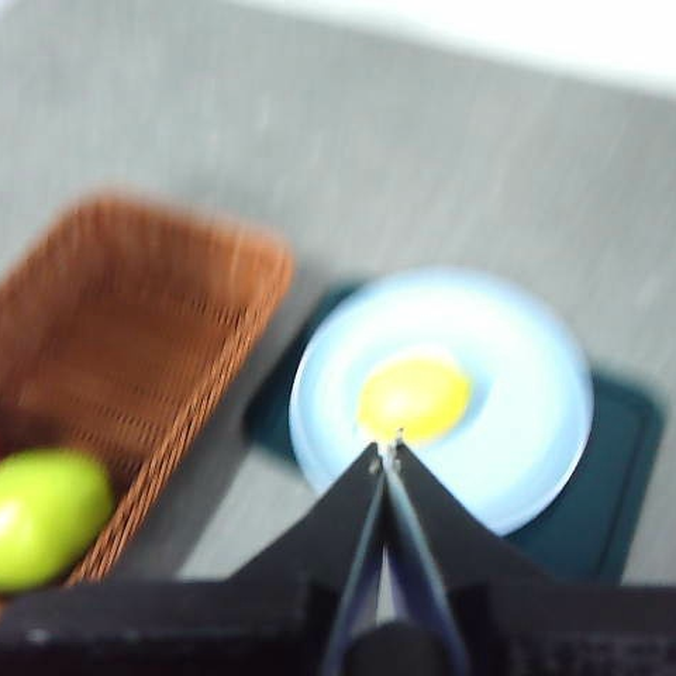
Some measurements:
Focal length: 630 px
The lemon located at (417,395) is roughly 7.0 cm across.
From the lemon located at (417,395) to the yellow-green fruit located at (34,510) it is 22.3 cm.
